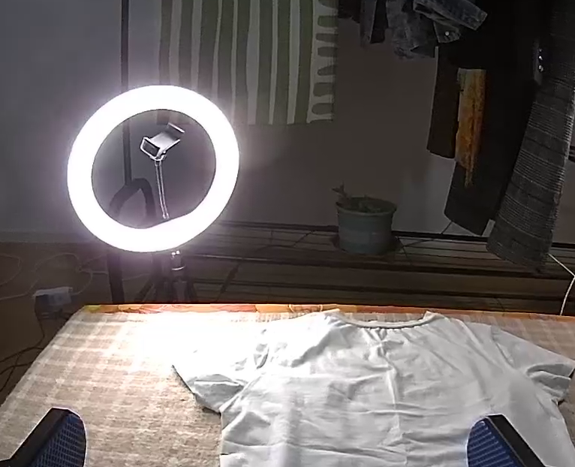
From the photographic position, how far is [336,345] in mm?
594

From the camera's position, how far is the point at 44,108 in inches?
56.92

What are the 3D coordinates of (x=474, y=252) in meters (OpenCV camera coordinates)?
(0.527, 0.044, 1.224)

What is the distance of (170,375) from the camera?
0.544 metres

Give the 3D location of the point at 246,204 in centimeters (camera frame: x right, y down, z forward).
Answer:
(-13.9, -10.0, 157.3)

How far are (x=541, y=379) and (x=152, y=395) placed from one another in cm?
49.6

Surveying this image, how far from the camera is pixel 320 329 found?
621 mm

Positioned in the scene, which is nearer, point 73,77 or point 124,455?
point 124,455

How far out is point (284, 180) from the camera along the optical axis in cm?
154.1

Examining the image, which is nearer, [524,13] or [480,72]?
[524,13]

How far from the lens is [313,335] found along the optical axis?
0.606m

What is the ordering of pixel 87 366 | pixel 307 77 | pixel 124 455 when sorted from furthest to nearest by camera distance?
pixel 307 77, pixel 87 366, pixel 124 455

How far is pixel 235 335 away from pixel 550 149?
0.681 metres

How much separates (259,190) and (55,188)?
76.6 cm

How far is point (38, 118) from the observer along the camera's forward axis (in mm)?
1459

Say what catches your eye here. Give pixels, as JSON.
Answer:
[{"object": "table", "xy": [91, 411]}]

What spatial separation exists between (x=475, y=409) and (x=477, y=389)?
4.1 cm

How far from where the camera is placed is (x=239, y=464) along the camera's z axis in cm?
40.6
